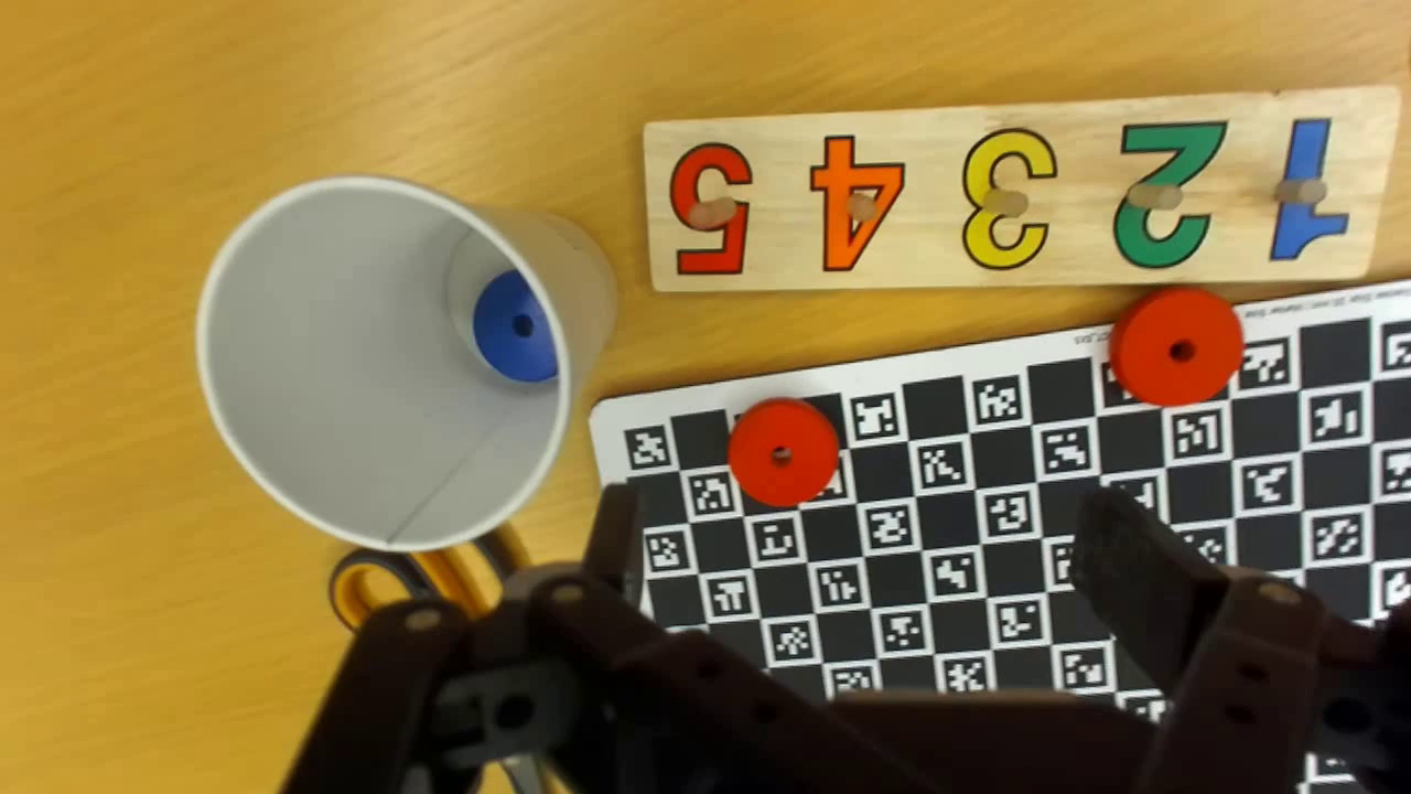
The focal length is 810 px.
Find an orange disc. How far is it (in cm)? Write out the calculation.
Location: (786, 437)
Endpoints: (729, 452), (838, 452)
Size in pixels = 838 - 729 = 109 px
Real size ~ 3.7 cm
Distance = focal length * real size / size in pixels = 810 * 3.7 / 109 = 27.5 cm
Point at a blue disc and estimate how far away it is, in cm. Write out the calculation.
Location: (512, 323)
Endpoints: (488, 284), (537, 382)
Size in pixels = sqrt((537 - 488)**2 + (382 - 284)**2) = 110 px
Real size ~ 3.6 cm
Distance = focal length * real size / size in pixels = 810 * 3.6 / 110 = 26.5 cm
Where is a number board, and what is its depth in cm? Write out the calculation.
Location: (1217, 147)
Endpoints: (1021, 105), (1029, 284)
Size in pixels = sqrt((1029 - 1021)**2 + (284 - 105)**2) = 179 px
Real size ~ 5.3 cm
Distance = focal length * real size / size in pixels = 810 * 5.3 / 179 = 24.0 cm
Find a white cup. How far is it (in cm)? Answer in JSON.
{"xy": [379, 428], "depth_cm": 22.1}
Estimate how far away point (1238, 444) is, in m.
0.259
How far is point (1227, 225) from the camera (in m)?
0.239
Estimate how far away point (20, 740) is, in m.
0.382
